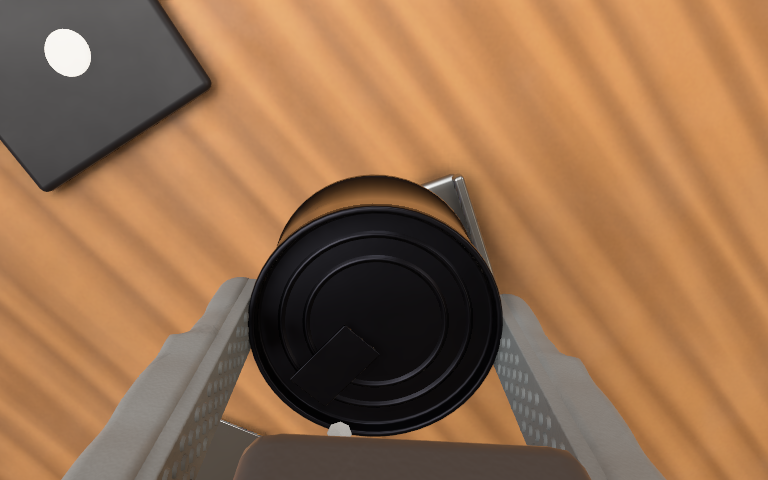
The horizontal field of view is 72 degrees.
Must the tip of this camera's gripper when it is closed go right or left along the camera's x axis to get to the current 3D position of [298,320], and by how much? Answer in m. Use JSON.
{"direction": "left", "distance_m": 0.021}

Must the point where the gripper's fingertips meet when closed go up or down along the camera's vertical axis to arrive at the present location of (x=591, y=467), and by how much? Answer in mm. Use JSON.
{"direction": "down", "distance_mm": 18}

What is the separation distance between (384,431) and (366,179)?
8.0 centimetres

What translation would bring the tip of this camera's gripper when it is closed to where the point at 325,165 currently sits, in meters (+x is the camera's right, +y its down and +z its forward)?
(-0.029, -0.063, 0.119)

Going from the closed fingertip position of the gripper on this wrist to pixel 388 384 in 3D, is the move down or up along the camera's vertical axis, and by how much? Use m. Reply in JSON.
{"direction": "down", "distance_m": 0.021}

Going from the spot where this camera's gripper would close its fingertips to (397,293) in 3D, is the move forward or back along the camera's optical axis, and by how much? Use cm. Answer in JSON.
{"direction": "back", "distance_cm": 1.8}

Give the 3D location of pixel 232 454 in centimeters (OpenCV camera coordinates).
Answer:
(-9.6, 13.6, 33.6)

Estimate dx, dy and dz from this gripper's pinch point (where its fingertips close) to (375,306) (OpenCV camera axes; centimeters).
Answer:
(0.1, -0.3, -1.7)

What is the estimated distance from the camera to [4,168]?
0.925 feet

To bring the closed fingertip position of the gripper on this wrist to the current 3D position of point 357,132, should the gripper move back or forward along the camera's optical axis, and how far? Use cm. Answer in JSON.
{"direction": "forward", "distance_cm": 11.4}

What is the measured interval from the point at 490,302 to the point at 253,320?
0.07 m

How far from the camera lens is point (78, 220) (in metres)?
0.29

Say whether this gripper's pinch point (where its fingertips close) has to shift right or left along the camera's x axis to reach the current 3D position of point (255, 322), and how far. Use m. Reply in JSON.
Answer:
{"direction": "left", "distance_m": 0.033}

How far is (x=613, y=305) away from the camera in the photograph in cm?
31.6

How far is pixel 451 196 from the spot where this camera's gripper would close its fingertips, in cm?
13.3

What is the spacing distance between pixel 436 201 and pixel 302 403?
7.6 cm

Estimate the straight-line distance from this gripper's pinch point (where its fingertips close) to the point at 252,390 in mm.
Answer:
192

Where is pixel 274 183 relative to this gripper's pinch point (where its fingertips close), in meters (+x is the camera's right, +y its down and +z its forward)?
(-0.057, -0.053, 0.121)

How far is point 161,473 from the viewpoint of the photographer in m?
0.09

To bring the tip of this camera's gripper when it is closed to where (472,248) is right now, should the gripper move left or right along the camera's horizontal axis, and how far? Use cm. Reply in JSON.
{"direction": "right", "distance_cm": 2.7}
